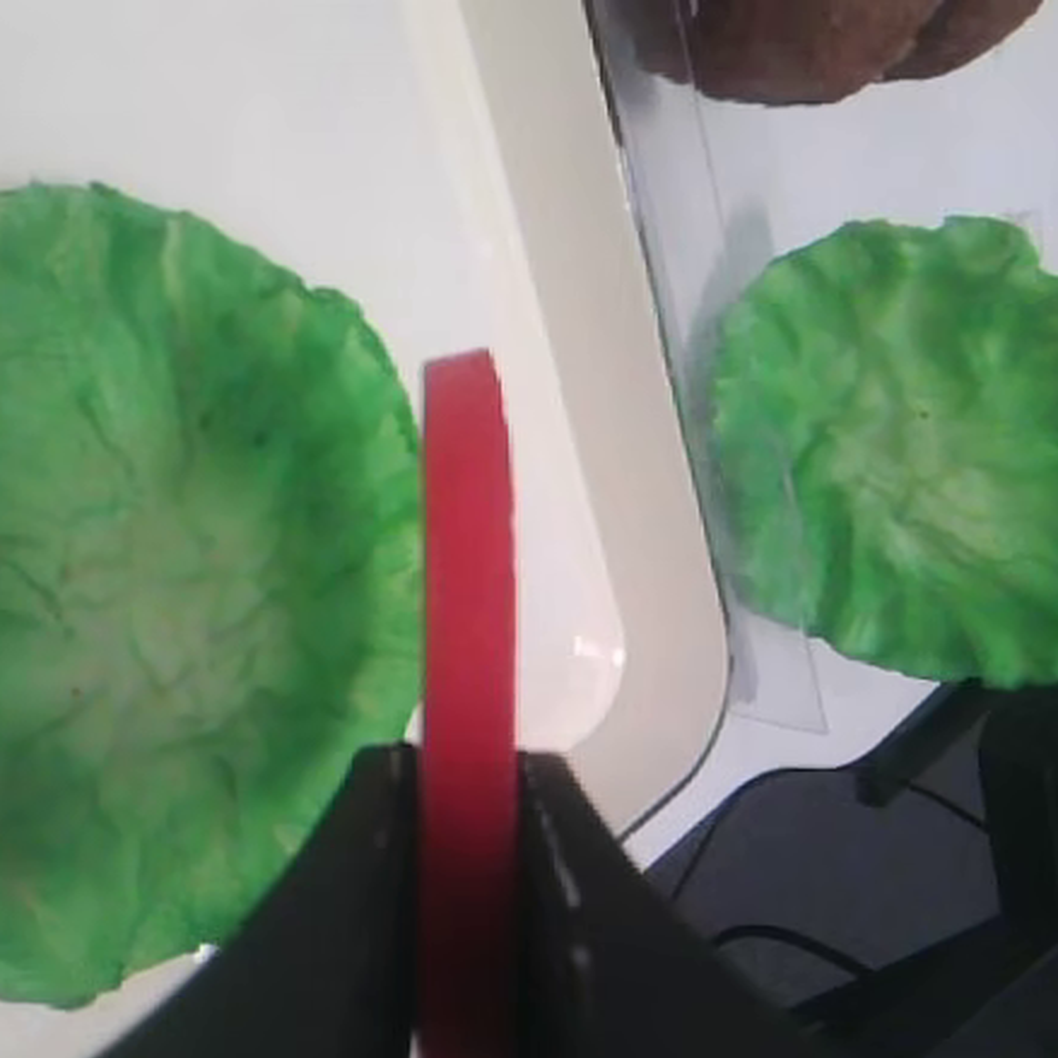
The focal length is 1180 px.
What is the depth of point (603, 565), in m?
0.29
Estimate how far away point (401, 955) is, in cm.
9.2
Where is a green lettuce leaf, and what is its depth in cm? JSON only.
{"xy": [51, 507], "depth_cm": 16.8}
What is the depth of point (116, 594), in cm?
17.7
